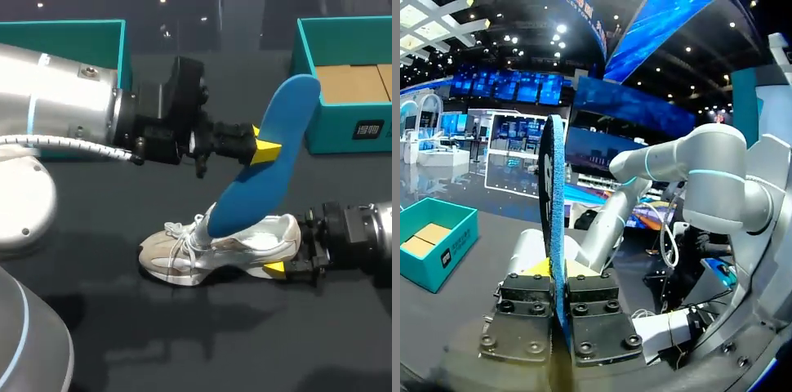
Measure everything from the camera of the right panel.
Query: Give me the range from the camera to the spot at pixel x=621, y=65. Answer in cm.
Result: 411.0 cm
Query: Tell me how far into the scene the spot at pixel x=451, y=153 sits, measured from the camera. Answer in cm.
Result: 355.1 cm
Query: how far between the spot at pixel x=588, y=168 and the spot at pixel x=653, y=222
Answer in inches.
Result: 52.6 in
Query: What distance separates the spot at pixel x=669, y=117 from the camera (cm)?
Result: 222.1 cm
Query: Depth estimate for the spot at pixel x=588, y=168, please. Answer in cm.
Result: 240.5 cm
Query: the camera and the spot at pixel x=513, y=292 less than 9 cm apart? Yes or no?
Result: yes
